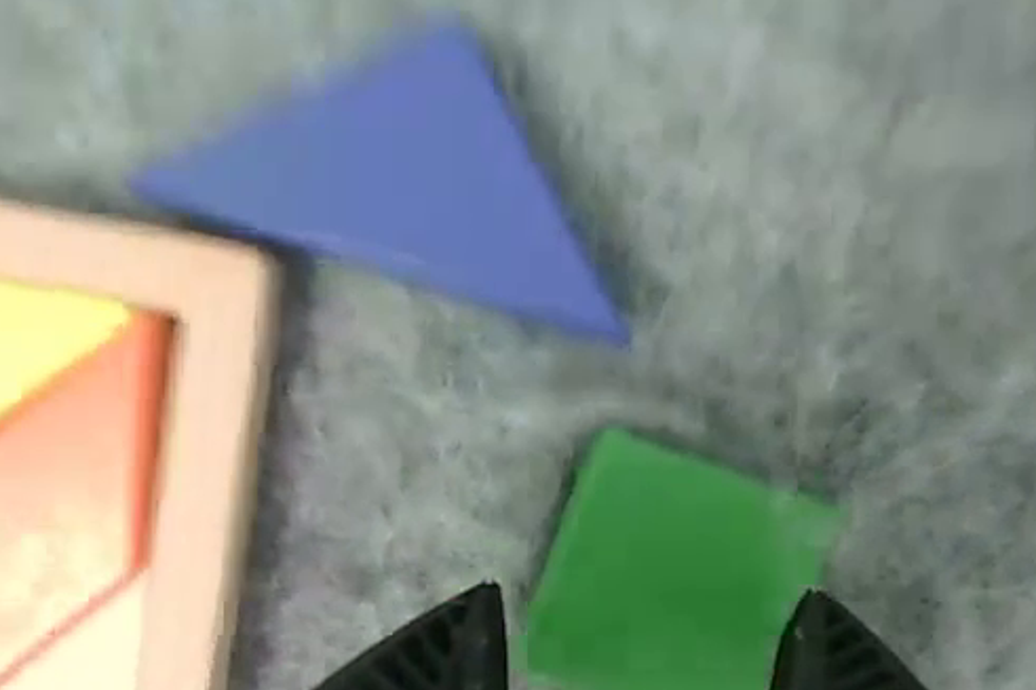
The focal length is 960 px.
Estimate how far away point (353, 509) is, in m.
0.146
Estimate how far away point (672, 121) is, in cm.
13.9
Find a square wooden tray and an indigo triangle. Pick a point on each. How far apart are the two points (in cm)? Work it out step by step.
Square wooden tray: at (205, 507), depth ~ 13.7 cm
Indigo triangle: at (401, 169), depth ~ 12.8 cm
Offset across the image ~ 5.4 cm
Depth offset = 13.7 - 12.8 = 0.9 cm
Total distance = sqrt(offset across the image**2 + depth offset**2) = sqrt(5.4**2 + 0.9**2) = 5.5 cm
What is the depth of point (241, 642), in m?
0.148
